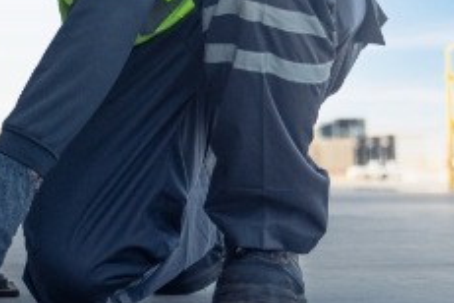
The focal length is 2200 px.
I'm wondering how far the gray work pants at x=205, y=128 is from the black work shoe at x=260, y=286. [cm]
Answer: Around 42.7 cm
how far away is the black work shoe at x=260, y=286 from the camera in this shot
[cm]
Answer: Around 276.9 cm
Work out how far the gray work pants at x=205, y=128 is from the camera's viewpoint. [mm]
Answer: Around 3150 mm
